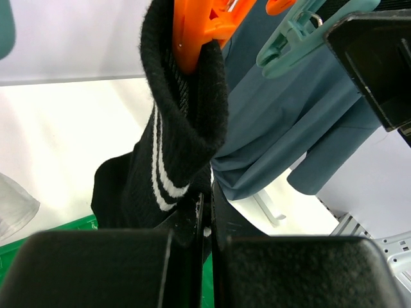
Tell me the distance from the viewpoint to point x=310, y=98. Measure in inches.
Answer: 18.1 inches
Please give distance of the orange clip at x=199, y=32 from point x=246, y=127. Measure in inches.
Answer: 18.3 inches
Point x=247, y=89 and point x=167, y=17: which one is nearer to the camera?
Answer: point x=167, y=17
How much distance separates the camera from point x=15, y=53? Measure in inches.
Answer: 21.8 inches
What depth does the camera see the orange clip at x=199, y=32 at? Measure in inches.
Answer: 3.1 inches
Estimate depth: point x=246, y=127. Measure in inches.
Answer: 21.1 inches
